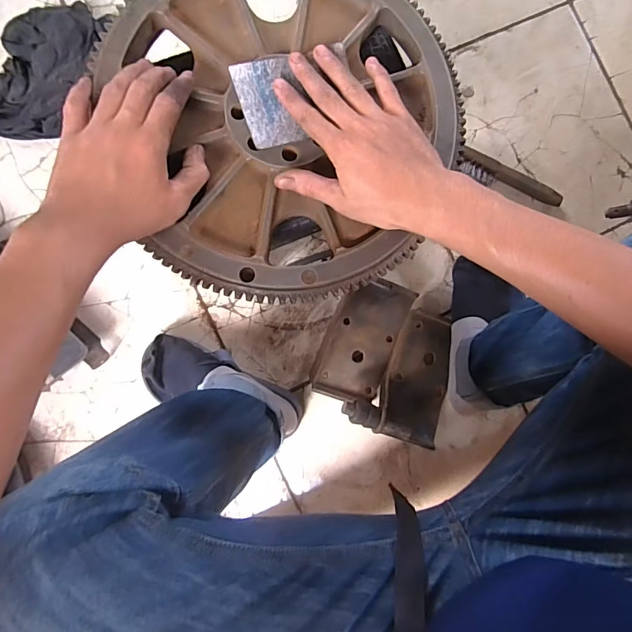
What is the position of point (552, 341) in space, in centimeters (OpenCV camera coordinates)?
(24.3, 2.5, 40.4)

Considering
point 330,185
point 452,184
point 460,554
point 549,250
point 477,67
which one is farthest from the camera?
point 477,67

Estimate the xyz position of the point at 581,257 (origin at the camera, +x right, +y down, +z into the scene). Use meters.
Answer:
(0.169, -0.038, 0.242)

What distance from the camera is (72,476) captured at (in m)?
0.320

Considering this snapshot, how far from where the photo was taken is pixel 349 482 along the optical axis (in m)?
0.698

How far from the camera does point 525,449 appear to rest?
391 mm

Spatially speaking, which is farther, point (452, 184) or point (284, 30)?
point (284, 30)

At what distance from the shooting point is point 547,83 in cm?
64.3

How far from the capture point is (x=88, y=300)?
0.698 m

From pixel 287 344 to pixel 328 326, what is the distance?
73 mm

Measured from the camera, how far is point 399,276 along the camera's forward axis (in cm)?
68.6

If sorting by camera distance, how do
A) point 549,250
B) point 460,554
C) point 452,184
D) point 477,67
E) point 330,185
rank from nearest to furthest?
point 549,250
point 452,184
point 330,185
point 460,554
point 477,67

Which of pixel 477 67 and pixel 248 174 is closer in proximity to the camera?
pixel 248 174

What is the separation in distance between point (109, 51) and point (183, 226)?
153 millimetres

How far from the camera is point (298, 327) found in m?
0.690

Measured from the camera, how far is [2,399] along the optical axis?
249 mm

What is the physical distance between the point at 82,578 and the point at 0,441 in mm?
83

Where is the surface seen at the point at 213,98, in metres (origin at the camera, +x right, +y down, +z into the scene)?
(-0.086, -0.188, 0.349)

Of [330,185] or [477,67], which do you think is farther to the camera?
[477,67]

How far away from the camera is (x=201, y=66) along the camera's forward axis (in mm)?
348

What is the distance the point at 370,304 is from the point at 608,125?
1.754 feet

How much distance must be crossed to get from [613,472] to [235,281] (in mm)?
341

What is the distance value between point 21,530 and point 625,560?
0.428 meters
